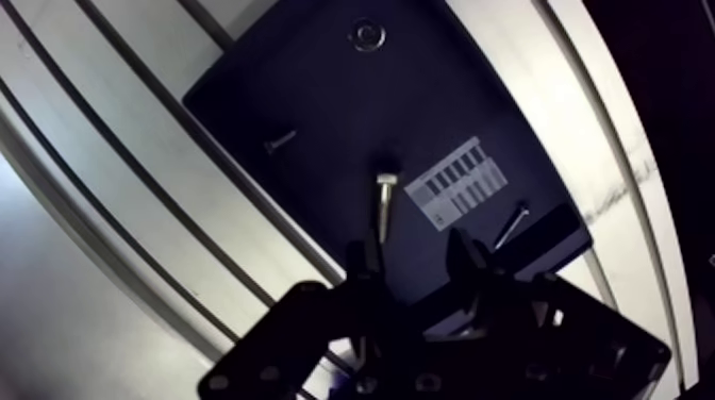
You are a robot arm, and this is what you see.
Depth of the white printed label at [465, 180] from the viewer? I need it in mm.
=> 222 millimetres
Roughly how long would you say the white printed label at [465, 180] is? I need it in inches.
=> 1.9 inches
